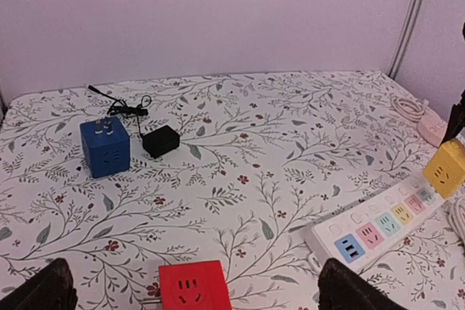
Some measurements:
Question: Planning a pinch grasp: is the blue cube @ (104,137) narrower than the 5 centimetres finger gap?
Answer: No

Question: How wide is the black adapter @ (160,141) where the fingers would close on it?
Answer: 5.5 centimetres

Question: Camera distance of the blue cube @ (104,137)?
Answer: 37.9 centimetres

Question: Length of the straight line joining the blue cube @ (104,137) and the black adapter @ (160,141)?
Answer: 9.2 centimetres

